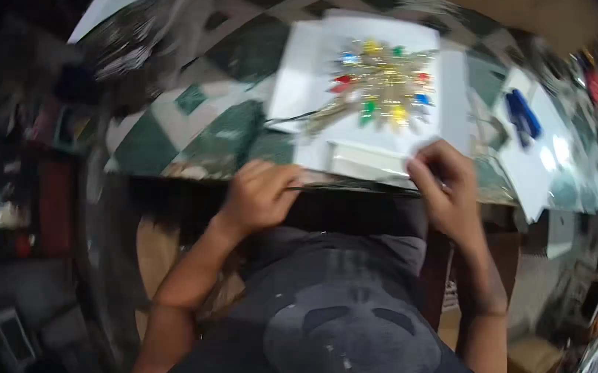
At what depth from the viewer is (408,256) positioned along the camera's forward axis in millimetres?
456

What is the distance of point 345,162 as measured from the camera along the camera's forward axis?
0.327m

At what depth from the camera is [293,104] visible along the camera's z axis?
0.356 m

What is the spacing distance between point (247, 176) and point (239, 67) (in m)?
0.239

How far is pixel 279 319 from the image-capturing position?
0.236 m

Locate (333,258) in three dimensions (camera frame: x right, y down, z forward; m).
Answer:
(0.060, 0.125, 0.379)

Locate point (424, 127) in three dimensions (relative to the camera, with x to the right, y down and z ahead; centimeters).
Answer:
(20.4, -9.7, 32.2)

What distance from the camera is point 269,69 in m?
0.375

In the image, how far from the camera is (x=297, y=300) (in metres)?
0.274

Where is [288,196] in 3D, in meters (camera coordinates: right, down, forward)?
(-0.015, 0.014, 0.325)

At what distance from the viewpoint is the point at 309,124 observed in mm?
355

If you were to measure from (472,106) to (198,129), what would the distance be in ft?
1.718

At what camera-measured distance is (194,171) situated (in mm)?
389

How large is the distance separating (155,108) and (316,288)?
48.8 centimetres

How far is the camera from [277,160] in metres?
0.362

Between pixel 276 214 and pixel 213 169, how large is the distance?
0.151 meters
